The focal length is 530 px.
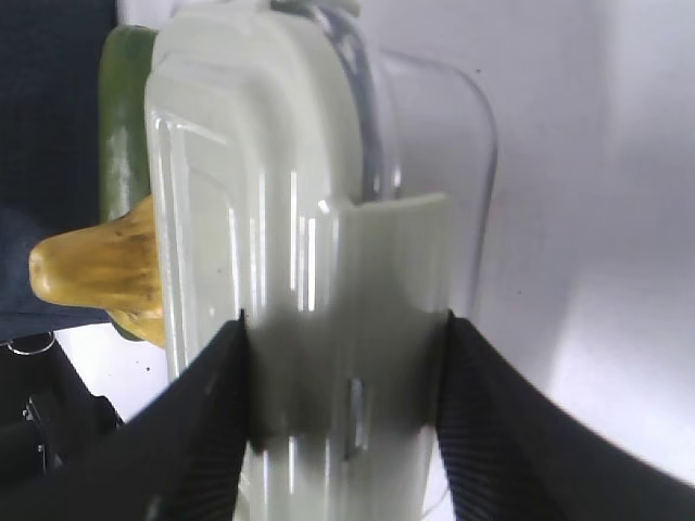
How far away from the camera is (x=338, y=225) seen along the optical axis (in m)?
0.088

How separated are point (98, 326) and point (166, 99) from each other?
38.4 centimetres

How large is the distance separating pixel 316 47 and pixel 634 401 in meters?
0.102

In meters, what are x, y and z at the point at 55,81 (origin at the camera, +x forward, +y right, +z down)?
(0.299, -0.164, -0.088)

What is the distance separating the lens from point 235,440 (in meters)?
0.095

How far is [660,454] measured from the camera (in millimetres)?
117

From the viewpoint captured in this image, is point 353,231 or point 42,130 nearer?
point 353,231

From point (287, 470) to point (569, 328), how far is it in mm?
74

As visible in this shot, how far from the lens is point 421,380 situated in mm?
102

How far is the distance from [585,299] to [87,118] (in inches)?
11.50

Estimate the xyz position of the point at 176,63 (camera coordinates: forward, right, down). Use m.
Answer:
(0.125, -0.040, -0.041)

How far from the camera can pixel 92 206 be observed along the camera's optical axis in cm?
32.1

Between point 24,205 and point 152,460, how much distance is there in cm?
28.2

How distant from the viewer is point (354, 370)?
9.6 centimetres

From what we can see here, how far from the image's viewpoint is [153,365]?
36.3 centimetres

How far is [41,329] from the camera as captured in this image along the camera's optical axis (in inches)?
13.24

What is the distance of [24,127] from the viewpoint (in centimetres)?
29.1

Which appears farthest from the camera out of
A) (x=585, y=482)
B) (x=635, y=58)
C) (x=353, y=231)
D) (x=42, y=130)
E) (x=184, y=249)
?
(x=42, y=130)

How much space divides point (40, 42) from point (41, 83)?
0.021 meters

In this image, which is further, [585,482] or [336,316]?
[336,316]

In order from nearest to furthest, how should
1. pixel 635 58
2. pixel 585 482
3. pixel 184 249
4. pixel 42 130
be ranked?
pixel 585 482 < pixel 635 58 < pixel 184 249 < pixel 42 130

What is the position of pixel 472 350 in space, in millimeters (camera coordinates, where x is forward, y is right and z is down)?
(99, 23, 20)

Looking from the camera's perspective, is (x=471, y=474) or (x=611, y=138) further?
(x=611, y=138)
